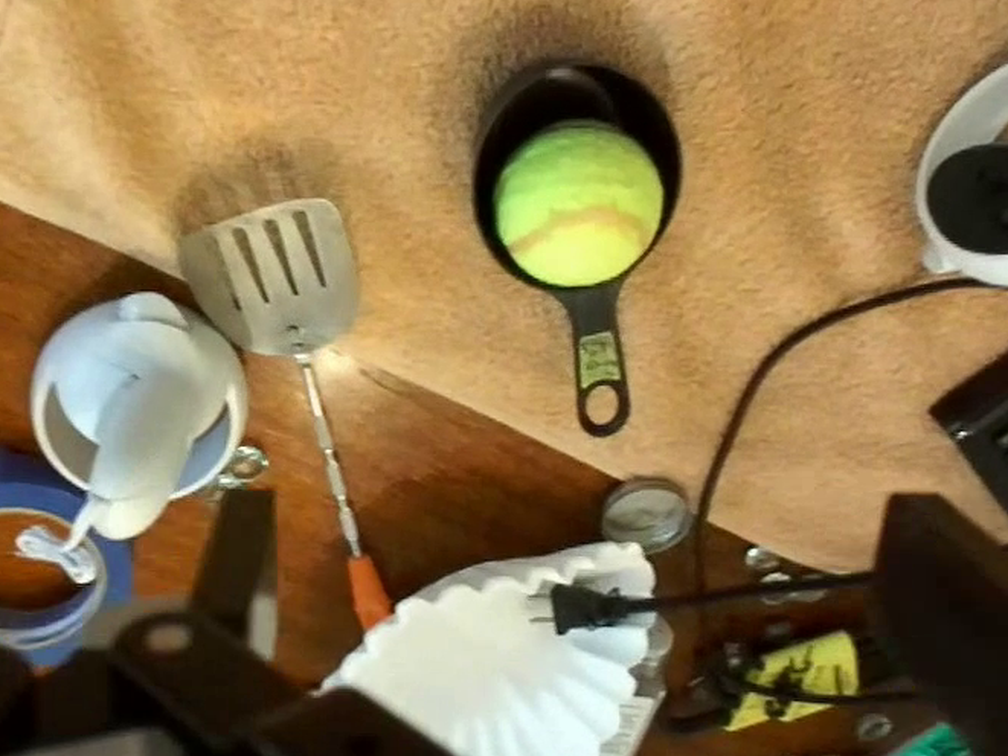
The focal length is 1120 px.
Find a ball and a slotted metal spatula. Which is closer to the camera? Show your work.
Ball: pixel (577, 194), depth ≈ 40.7 cm
Slotted metal spatula: pixel (266, 265), depth ≈ 45.1 cm
Comparison: 40.7 < 45.1
Closer to the camera: ball
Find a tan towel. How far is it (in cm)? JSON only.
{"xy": [163, 41], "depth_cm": 42.0}
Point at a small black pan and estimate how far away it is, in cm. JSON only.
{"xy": [557, 90], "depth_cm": 42.3}
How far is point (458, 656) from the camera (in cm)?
57.0
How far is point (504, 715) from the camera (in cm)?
57.1
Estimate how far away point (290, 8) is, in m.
0.418
